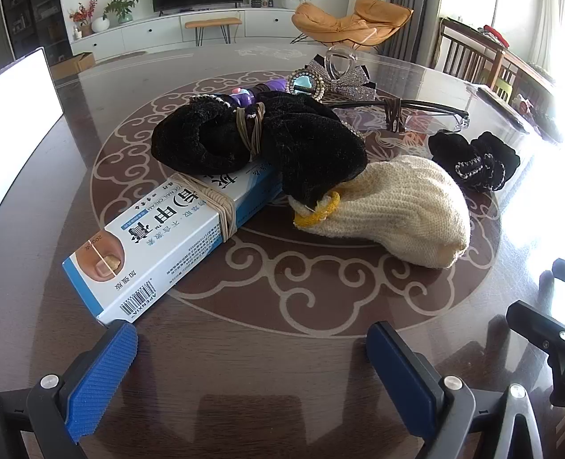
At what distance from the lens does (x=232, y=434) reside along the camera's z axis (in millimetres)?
86

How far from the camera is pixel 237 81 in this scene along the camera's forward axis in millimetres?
295

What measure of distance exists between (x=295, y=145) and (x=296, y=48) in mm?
433

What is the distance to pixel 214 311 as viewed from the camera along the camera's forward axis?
0.391ft

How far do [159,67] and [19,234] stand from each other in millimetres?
333

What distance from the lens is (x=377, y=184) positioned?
13.5 cm

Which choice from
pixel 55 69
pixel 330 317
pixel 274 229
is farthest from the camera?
pixel 55 69

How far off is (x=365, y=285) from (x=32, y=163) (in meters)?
0.313

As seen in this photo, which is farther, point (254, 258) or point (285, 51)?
point (285, 51)

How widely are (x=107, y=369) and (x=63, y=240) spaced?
0.357ft

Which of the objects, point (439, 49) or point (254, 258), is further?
point (439, 49)

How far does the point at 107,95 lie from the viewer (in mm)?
280

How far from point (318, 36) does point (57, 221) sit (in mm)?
1983

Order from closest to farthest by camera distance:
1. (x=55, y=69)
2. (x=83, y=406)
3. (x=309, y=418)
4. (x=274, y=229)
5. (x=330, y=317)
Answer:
(x=83, y=406) → (x=309, y=418) → (x=330, y=317) → (x=274, y=229) → (x=55, y=69)

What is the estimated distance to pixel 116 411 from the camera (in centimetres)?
8.3

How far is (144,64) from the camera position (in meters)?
0.364

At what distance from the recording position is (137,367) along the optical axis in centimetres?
9.7

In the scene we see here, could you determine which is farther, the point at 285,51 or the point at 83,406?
the point at 285,51

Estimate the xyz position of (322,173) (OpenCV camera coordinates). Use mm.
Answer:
(18, -25, 121)

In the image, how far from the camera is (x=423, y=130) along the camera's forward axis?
0.853ft

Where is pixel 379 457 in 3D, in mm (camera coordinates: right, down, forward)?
(45, 95, 82)

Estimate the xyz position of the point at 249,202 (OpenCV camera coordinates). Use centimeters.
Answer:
(-1.7, -1.4, 14.1)

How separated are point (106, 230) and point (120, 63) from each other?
0.476 m
